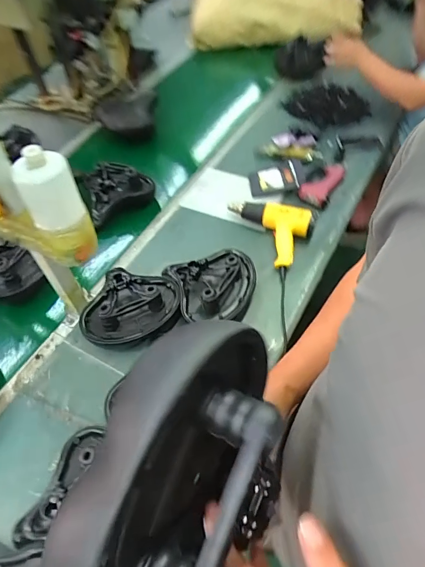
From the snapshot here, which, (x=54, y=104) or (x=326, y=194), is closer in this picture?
(x=326, y=194)

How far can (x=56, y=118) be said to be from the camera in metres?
1.57

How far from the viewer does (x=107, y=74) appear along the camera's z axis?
1.47 meters

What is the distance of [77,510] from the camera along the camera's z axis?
0.820ft

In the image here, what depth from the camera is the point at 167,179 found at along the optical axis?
6.676ft

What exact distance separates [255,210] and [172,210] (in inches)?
10.48

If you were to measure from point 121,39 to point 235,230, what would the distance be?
1.01m

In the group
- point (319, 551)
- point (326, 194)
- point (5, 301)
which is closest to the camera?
point (319, 551)

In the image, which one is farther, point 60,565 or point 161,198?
point 161,198

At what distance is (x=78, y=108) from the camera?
148.7cm

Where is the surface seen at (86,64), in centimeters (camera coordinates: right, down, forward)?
(-42.6, -74.0, 130.9)

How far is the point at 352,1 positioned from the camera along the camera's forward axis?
232.0cm

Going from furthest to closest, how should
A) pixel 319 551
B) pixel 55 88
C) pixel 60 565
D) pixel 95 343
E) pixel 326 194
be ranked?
pixel 55 88 → pixel 326 194 → pixel 95 343 → pixel 319 551 → pixel 60 565

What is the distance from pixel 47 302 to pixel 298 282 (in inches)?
29.57

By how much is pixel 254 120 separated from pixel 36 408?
1393mm

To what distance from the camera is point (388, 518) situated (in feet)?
0.84

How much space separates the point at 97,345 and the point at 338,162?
103.5 centimetres

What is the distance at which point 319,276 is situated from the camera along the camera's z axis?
1153 mm

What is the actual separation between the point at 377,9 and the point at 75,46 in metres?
1.94

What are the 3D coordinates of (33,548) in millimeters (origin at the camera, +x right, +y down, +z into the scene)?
(-317, 469, 686)

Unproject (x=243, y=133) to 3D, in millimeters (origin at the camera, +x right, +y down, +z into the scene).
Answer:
(132, -639, 1651)

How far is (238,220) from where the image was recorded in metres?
1.22
